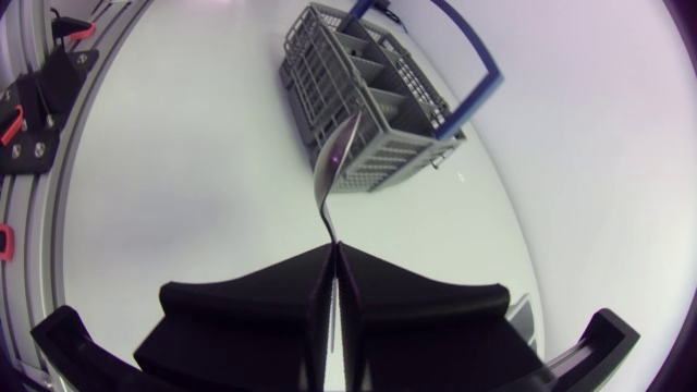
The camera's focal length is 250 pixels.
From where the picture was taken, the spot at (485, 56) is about 6 inches away.
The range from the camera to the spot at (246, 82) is 12 inches.
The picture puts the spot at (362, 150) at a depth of 8 inches.
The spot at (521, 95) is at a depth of 22 inches.
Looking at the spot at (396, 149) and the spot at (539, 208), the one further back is the spot at (539, 208).
